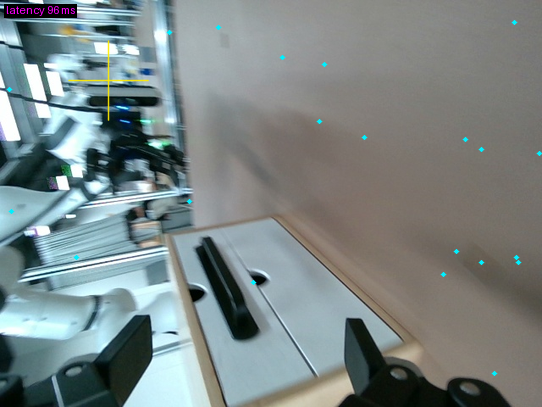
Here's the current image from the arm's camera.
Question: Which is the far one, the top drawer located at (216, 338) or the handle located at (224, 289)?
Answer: Looks like the handle.

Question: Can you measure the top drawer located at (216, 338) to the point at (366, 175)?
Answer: Just about 227 mm.

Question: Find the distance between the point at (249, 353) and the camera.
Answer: 303 mm, roughly.

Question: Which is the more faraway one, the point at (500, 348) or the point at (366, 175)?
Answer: The point at (366, 175), by depth.

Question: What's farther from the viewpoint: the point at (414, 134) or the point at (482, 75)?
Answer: The more distant is the point at (414, 134).

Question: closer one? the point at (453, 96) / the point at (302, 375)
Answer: The point at (453, 96) is closer.

